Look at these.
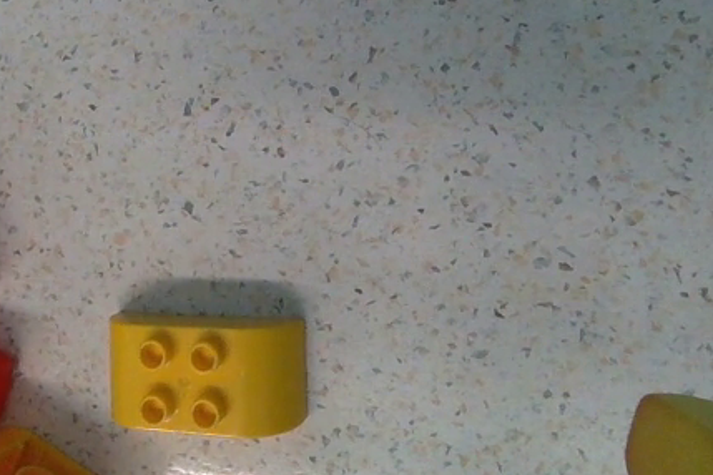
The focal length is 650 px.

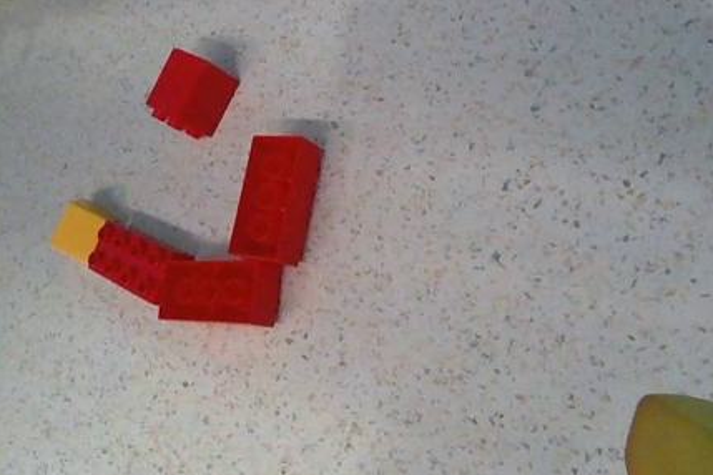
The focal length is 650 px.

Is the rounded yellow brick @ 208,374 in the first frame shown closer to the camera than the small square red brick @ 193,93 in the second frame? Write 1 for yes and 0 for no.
1

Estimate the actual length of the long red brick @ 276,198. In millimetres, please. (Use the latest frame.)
approximately 63 millimetres

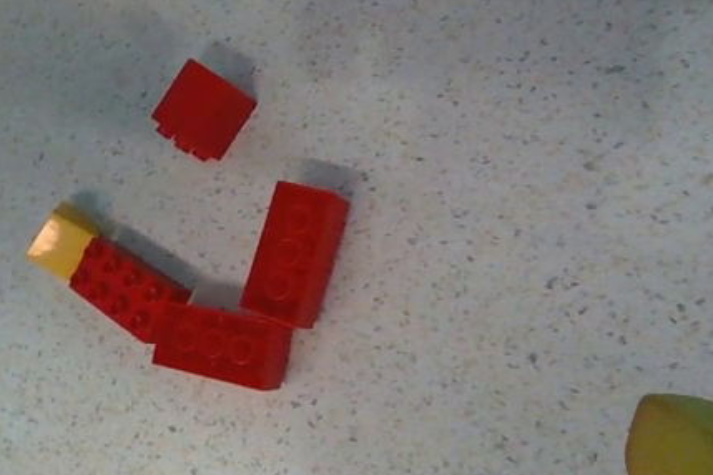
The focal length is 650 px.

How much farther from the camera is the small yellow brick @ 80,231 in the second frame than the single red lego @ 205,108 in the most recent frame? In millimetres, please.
66 millimetres

